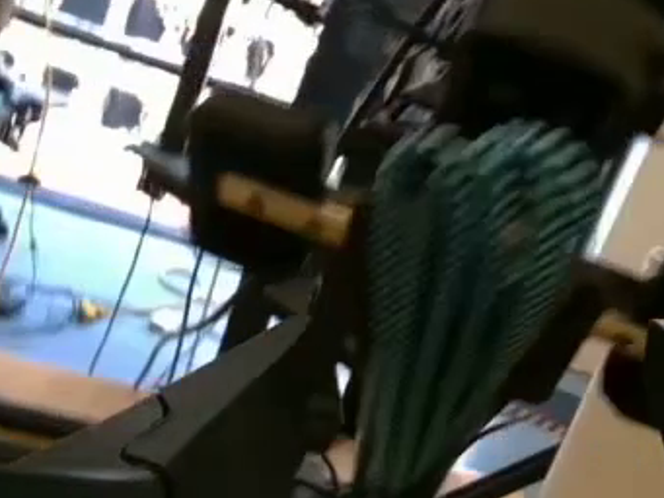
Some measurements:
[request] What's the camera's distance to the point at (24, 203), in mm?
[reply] approx. 3084 mm
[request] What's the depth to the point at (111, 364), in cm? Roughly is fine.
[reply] approx. 225 cm
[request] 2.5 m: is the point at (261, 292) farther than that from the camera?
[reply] no
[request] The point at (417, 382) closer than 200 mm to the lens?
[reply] yes
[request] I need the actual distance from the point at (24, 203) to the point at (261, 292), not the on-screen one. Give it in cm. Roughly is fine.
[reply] approx. 241 cm
